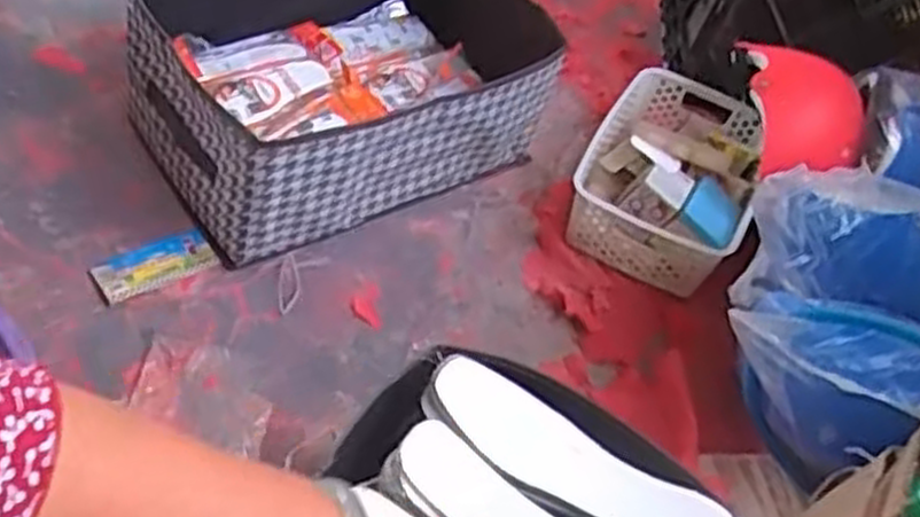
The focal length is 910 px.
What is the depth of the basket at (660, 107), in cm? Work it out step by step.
Edges: (709, 87), (627, 276)
True size: about 25.1 cm
Size in pixels = sqrt((709 - 627)^2 + (276 - 87)^2) = 206 px
Distance = focal length * true size / size in pixels = 910 * 25.1 / 206 = 110.9 cm
